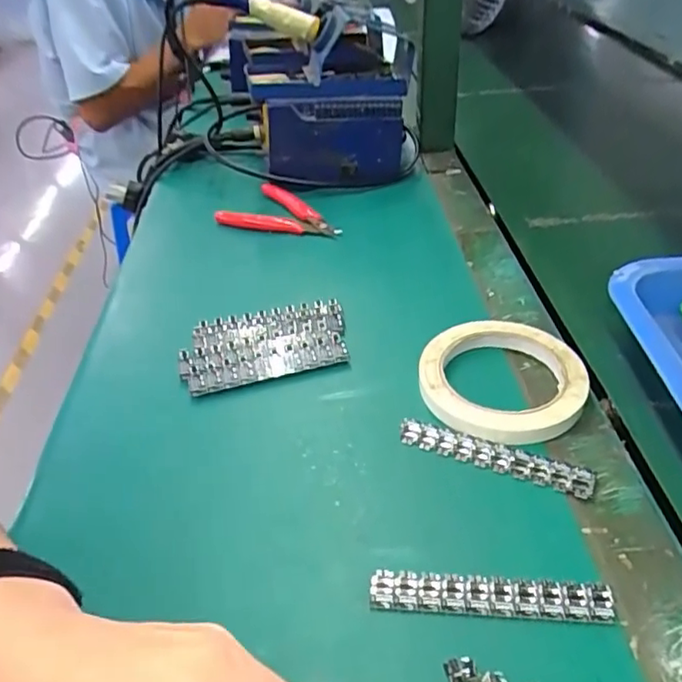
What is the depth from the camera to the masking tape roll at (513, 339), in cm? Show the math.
Edges: (418, 382), (590, 383)
True size across the view ≈ 11.1 cm
Apparent size = sqrt((590 - 418)^2 + (383 - 382)^2) = 172 px
Focal length ≈ 610 px
Distance = focal length * true size / apparent size = 610 * 11.1 / 172 = 39.4 cm
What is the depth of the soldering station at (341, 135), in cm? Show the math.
Edges: (263, 140), (404, 140)
True size across the view ≈ 14.9 cm
Apparent size = 404 - 263 = 141 px
Distance = focal length * true size / apparent size = 610 * 14.9 / 141 = 64.5 cm
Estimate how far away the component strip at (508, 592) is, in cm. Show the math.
Edges: (369, 589), (613, 604)
True size across the view ≈ 11.4 cm
Apparent size = sqrt((613 - 369)^2 + (604 - 589)^2) = 244 px
Distance = focal length * true size / apparent size = 610 * 11.4 / 244 = 28.5 cm
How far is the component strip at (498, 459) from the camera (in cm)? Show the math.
Edges: (400, 427), (595, 487)
True size across the view ≈ 11.7 cm
Apparent size = sqrt((595 - 400)^2 + (487 - 427)^2) = 204 px
Distance = focal length * true size / apparent size = 610 * 11.7 / 204 = 35.0 cm
